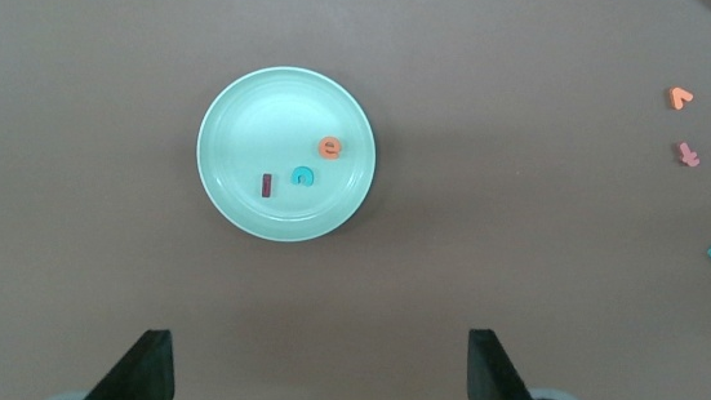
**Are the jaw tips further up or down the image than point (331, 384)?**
In the image, the jaw tips appear further up.

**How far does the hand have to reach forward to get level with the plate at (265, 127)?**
About 41.3 cm along the axis.

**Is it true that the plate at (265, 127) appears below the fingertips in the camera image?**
No.

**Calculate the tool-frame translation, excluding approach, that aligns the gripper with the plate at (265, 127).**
It's 9.1 cm left and 5.4 cm up in the gripper's frame.

